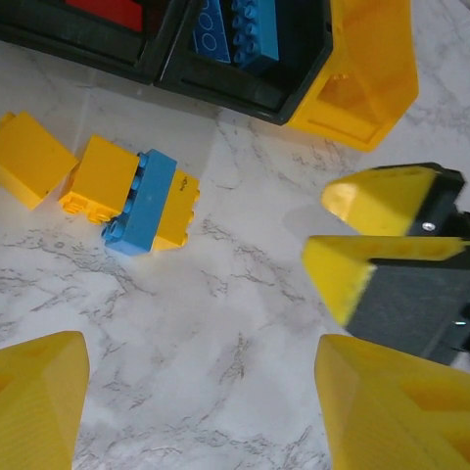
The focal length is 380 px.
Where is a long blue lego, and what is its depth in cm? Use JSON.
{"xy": [128, 234], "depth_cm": 22.6}
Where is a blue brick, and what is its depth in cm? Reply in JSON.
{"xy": [210, 33], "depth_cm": 28.7}
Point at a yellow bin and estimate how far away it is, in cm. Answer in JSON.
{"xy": [363, 88], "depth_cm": 38.2}
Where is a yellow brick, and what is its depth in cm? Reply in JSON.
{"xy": [22, 157], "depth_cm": 19.8}
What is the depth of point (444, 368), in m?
0.07
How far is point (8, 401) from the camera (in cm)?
6.2
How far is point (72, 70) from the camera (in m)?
0.25
